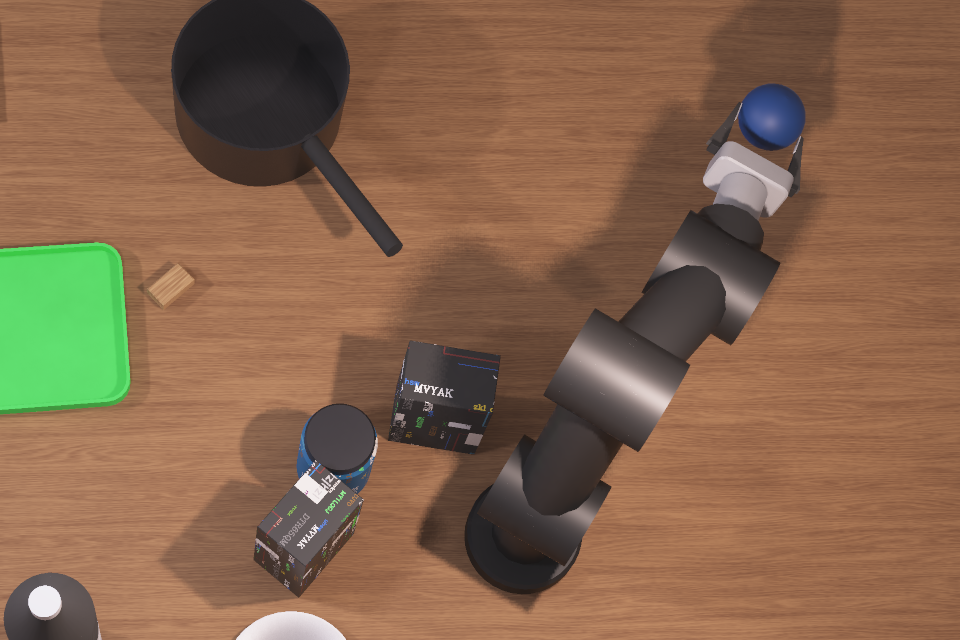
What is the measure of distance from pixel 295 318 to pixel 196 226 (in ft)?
0.516

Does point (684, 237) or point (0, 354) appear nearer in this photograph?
point (684, 237)

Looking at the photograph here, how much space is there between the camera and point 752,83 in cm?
273.9

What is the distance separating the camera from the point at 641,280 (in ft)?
8.668

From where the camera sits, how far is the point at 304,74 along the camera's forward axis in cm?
266.9

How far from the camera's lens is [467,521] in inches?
98.40

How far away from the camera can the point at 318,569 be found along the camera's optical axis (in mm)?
2447

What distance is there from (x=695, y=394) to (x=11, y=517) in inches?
30.74

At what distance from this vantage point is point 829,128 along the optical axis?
8.965 feet

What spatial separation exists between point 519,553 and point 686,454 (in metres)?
0.257

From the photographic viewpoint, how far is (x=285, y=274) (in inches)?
102.07

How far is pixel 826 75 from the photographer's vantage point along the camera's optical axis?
9.036ft

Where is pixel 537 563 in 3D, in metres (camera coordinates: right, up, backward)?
(0.063, -0.267, -2.486)

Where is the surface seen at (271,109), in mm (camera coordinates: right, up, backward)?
(-244, 246, -2650)

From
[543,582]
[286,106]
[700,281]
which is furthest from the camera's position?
[286,106]

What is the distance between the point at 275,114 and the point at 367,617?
601 millimetres

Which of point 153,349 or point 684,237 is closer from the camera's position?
point 684,237
